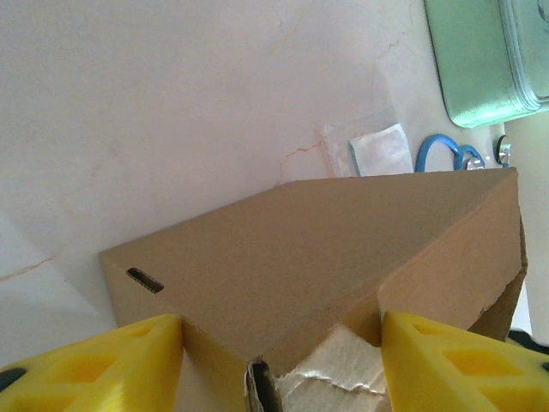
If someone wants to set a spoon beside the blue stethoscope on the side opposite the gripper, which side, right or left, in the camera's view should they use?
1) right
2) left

1

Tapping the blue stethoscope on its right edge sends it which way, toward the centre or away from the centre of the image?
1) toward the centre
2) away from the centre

1

